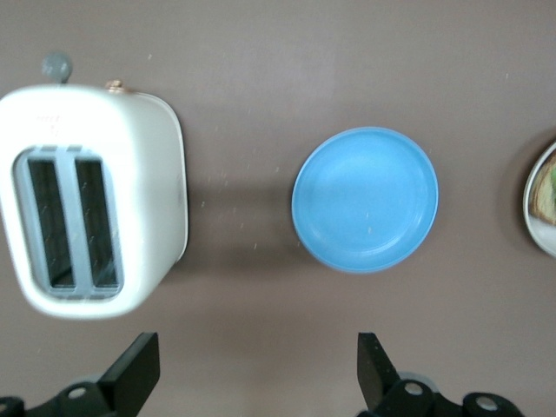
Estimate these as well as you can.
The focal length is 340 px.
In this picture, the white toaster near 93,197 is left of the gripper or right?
Left, that's it.
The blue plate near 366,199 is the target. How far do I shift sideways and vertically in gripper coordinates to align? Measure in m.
You'd move 0.129 meters to the right and 0.053 meters up.
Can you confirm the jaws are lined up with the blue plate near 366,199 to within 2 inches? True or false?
False
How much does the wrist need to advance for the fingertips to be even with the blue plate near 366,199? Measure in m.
Approximately 0.313 meters.
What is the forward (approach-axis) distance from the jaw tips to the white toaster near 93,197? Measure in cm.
17.2 centimeters in the pointing direction.
